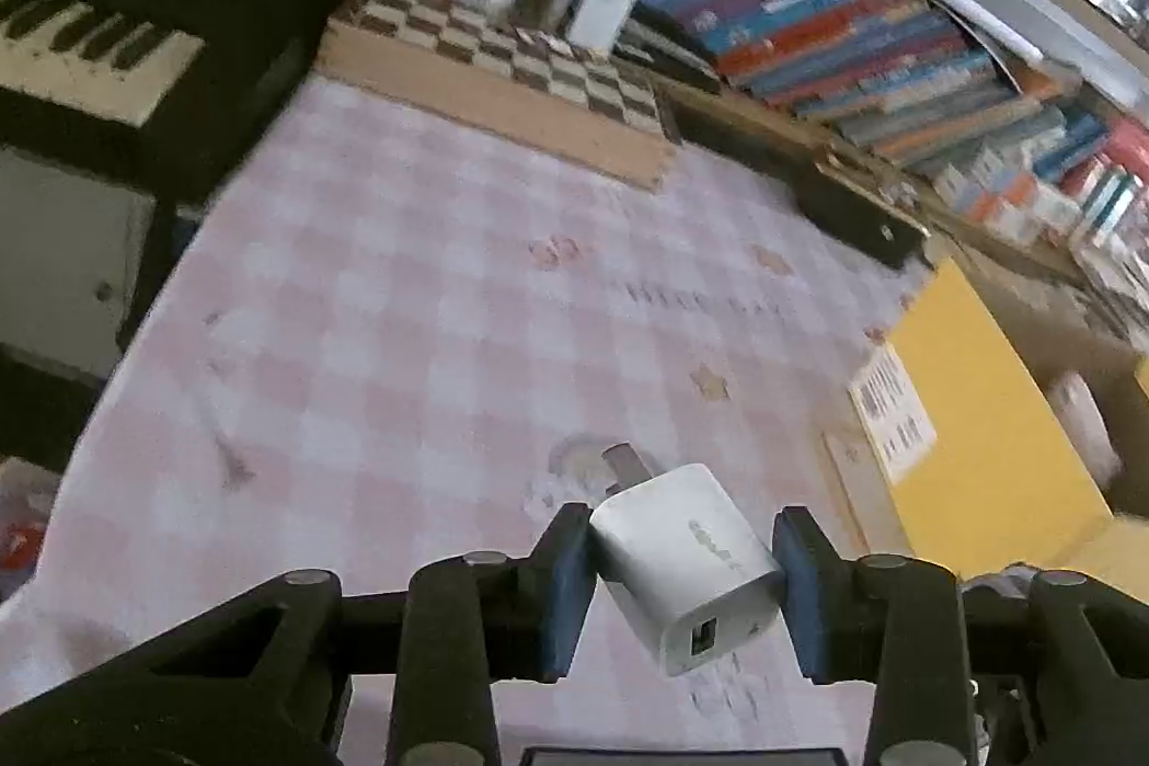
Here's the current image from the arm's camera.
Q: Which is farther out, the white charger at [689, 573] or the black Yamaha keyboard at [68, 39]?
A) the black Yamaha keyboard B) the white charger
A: A
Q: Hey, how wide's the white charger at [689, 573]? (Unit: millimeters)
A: 26 mm
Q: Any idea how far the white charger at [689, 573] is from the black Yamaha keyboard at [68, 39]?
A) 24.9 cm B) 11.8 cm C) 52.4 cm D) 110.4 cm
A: C
